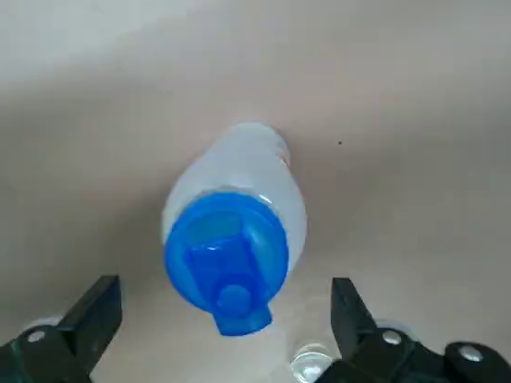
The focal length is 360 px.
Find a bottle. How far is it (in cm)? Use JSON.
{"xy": [234, 221], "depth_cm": 17.4}
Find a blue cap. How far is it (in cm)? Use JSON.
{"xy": [225, 254], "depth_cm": 16.8}
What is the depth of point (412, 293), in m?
0.43
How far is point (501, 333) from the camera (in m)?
0.44
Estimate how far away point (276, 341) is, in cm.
46.0
